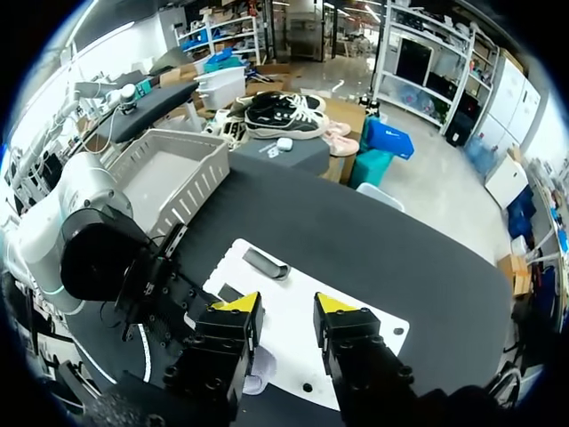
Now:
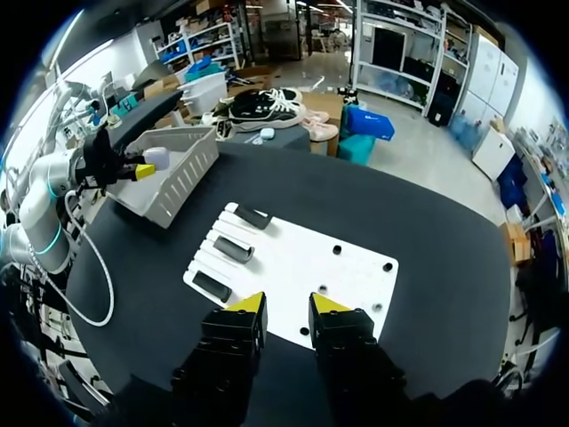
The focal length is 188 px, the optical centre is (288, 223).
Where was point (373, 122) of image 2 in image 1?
[394, 138]
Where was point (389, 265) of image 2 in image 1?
[401, 329]
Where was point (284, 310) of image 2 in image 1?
[289, 367]
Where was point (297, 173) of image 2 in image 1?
[317, 208]
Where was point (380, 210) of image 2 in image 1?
[402, 264]
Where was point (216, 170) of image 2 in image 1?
[225, 189]
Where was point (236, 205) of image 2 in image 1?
[243, 242]
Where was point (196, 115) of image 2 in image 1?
[210, 108]
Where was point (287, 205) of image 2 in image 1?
[303, 250]
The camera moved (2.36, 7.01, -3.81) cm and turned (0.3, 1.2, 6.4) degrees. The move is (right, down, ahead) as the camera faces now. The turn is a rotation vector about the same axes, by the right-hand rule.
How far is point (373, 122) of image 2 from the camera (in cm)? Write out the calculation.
In image 1: (394, 138)
Lens distortion: too large to triangulate
Depth by eye ≈ 103.7 cm
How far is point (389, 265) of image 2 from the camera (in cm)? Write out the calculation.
In image 1: (401, 329)
Lens distortion: too large to triangulate
Depth by eye ≈ 23.6 cm
